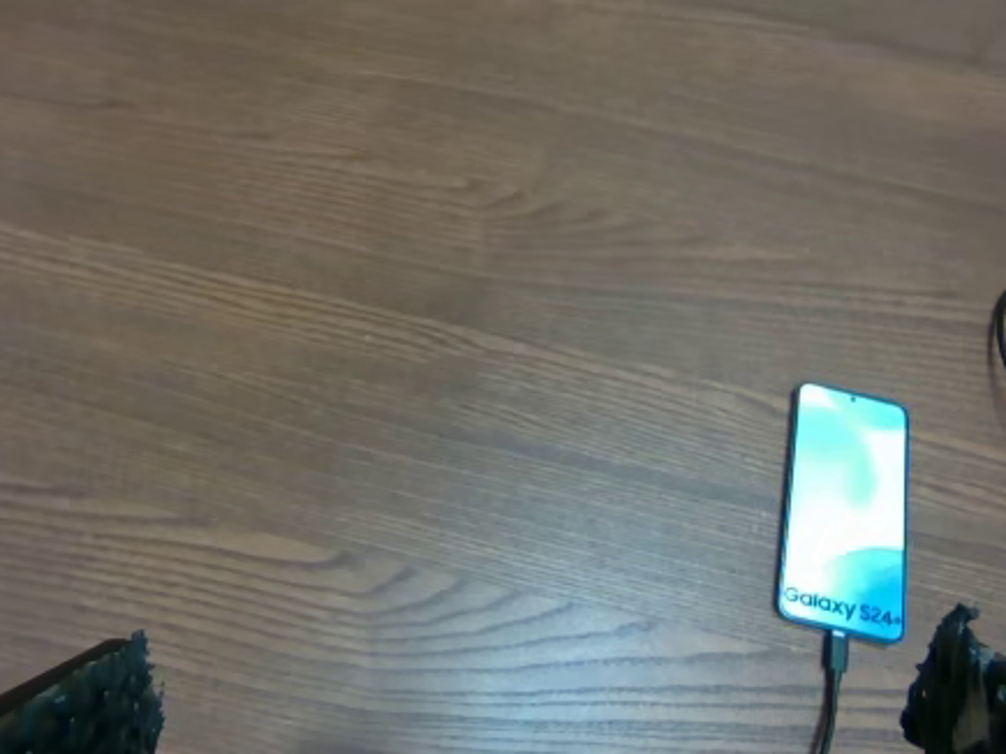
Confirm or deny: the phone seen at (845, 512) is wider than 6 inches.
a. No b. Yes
a
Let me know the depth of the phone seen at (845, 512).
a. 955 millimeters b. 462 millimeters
b
